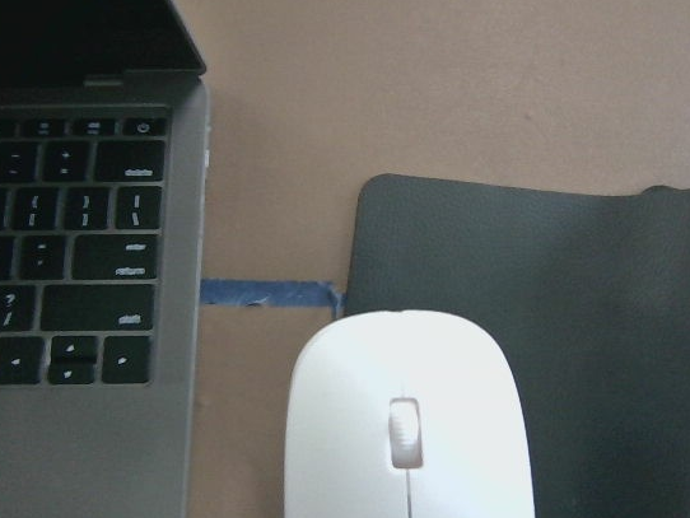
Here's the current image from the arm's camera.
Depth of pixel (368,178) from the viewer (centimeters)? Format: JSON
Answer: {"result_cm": 23.5}
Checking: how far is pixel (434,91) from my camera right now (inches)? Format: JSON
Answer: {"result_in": 9.6}
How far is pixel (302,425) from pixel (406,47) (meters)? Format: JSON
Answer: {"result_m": 0.172}
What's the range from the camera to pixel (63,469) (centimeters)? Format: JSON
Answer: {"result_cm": 20.9}
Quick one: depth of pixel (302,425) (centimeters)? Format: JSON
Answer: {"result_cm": 13.6}
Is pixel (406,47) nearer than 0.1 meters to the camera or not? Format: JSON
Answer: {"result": false}
